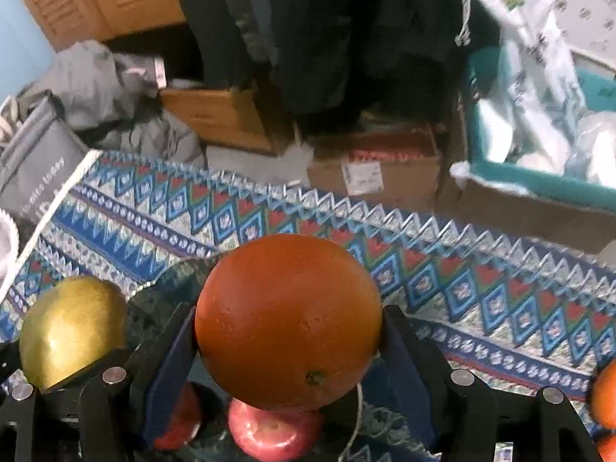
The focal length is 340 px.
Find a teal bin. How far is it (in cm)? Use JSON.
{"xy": [484, 70], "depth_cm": 41.4}
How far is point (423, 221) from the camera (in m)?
0.29
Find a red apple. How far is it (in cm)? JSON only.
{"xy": [270, 437], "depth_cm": 19.7}
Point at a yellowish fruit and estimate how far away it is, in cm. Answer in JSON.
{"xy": [75, 322], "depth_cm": 14.1}
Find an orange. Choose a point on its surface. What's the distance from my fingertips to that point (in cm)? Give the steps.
Where the fingertips would meet: at (290, 319), depth ≈ 12.9 cm
Orange: at (289, 310), depth ≈ 9.1 cm
Ahead = object depth − fingertip depth = 9.1 − 12.9 = -3.8 cm
Right of the fingertips ≈ -0.1 cm
Down from the fingertips ≈ -1.3 cm
Distance = √(ahead² + right² + down²) = √((-3.8)² + (-0.1)² + (-1.3)²) = 4.0 cm
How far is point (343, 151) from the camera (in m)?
0.72
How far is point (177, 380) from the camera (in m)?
0.09
